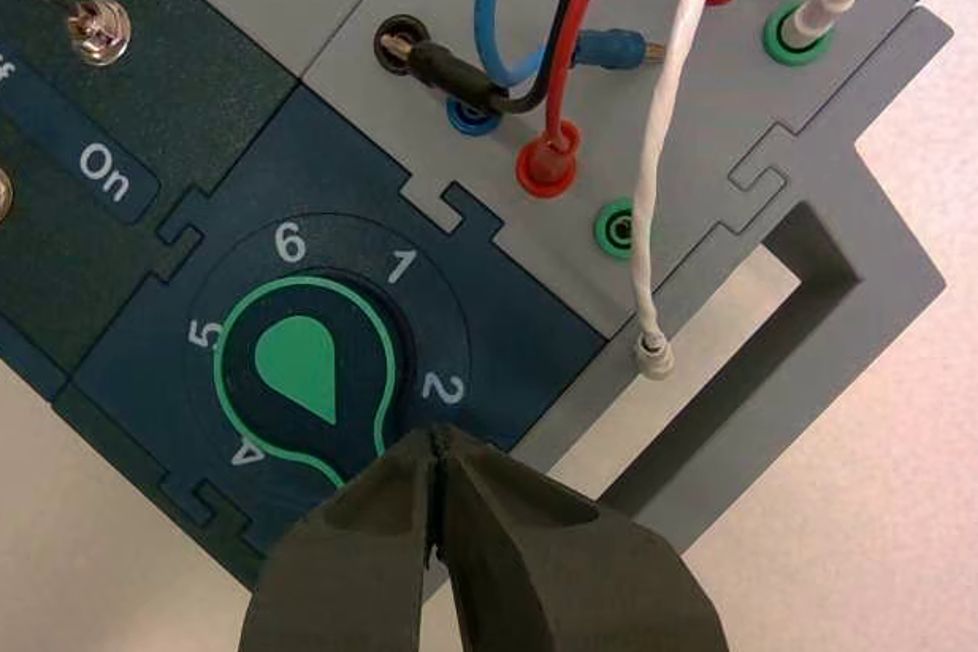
After rotating the frame by 180°, which direction from the knob seen at (305, 370), right or left, would you look to find the grey handle seen at (836, 291)?
left

In a left-right mirrored copy of this photo, which side shows the grey handle seen at (836, 291), right or left?
left

If the camera were level and pointing due north, would the knob seen at (305, 370) be toward the west or east?
west

